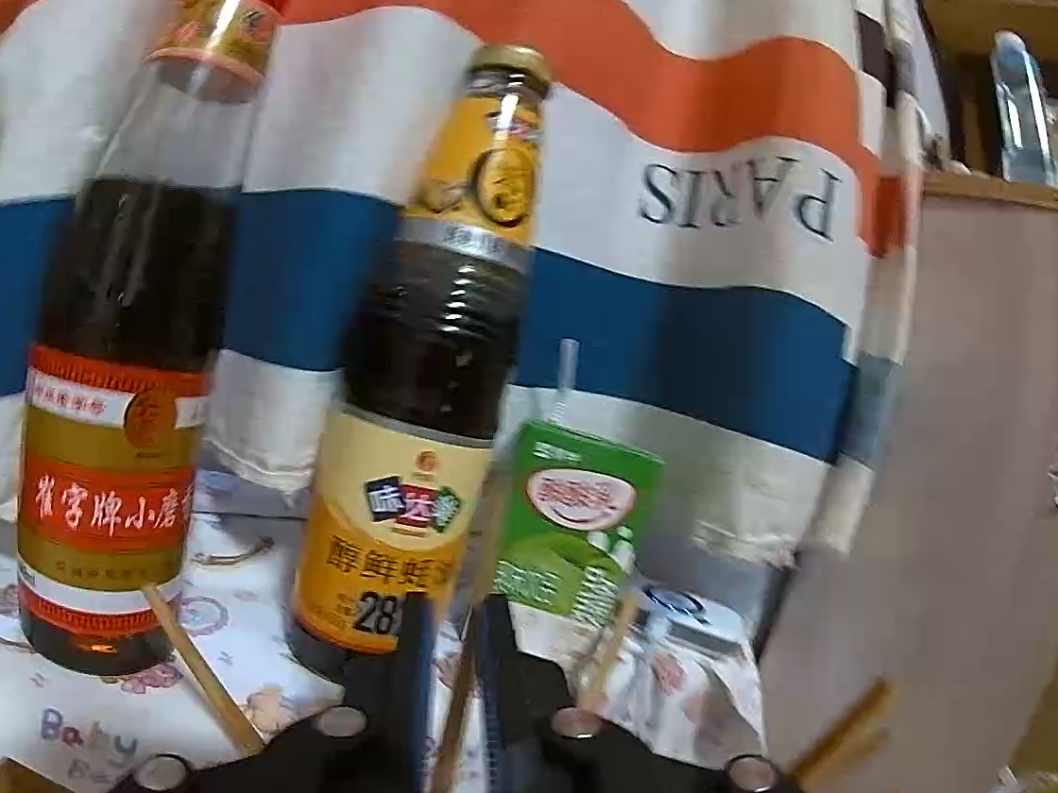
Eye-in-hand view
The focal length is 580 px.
Q: Relative to where the printed cloth seen at 690,52 is in the frame, is the green carton seen at 580,491 up or down?
A: down
Q: Is the measured width of the green carton seen at 580,491 above 3 cm? Answer yes or no.
A: yes
Q: left or right: which way must the printed cloth seen at 690,52 shift to be centred horizontally in the frame?
A: left
